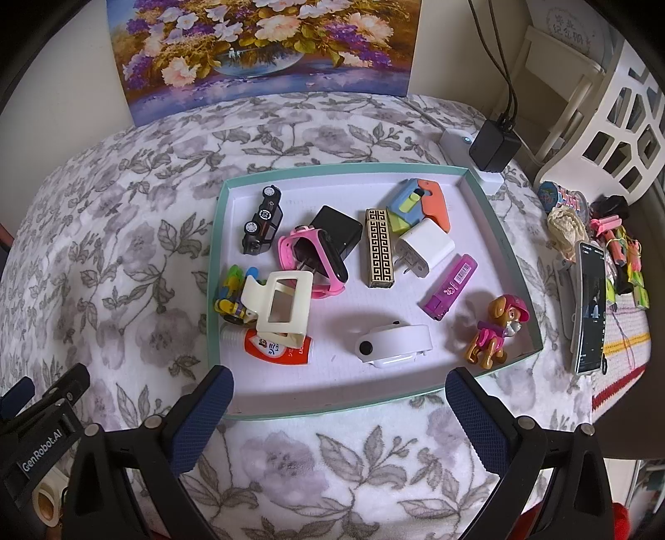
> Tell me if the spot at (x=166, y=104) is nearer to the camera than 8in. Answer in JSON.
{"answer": false}
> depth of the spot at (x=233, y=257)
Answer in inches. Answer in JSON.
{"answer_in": 9.3}
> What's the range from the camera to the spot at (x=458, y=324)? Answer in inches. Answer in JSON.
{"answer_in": 8.7}
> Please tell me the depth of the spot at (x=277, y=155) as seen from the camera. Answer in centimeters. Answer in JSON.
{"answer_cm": 29.3}
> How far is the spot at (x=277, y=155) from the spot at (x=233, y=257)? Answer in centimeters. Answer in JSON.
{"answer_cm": 15.8}
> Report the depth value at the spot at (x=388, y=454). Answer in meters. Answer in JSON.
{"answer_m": 0.178}
